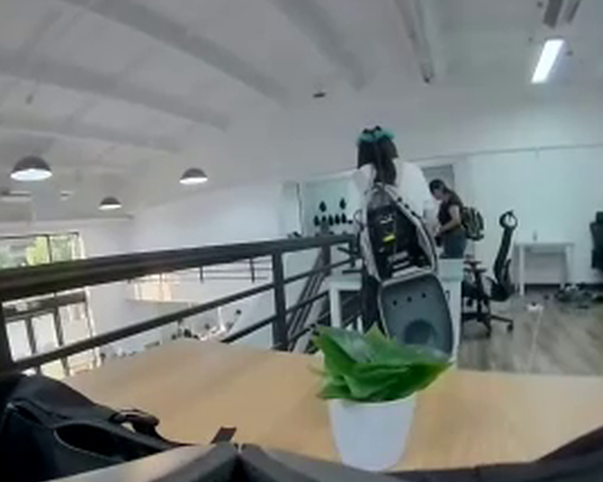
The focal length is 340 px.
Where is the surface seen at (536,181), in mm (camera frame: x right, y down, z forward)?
(3580, -954, 4826)

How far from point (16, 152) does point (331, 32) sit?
5.69 m

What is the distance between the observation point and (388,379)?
1.047 feet

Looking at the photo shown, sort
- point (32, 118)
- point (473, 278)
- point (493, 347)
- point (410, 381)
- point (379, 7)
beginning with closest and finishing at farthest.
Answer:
point (410, 381), point (493, 347), point (473, 278), point (379, 7), point (32, 118)

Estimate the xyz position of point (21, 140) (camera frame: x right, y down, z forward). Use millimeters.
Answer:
(-4733, -1901, 4611)

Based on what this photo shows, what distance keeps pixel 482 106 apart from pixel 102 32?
18.092 ft

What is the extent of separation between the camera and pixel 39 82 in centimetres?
347.2

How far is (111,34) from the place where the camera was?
344.5 centimetres

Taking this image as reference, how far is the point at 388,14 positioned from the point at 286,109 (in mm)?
3016

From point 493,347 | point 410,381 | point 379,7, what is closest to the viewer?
point 410,381

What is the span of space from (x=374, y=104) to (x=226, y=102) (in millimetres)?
2671

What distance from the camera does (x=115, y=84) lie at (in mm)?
4473

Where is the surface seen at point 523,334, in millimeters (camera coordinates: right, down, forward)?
(2134, 825, 2963)

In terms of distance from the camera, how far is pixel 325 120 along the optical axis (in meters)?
6.40

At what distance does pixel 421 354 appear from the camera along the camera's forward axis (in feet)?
1.16

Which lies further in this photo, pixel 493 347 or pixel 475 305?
pixel 475 305

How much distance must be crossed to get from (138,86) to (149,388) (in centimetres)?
554.0

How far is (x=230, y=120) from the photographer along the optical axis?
681.4cm

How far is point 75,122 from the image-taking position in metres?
4.87

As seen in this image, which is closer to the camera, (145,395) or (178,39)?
(145,395)

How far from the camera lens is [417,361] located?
1.093 ft

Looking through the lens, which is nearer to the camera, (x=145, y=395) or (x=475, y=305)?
(x=145, y=395)

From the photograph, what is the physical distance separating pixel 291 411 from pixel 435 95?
6165mm
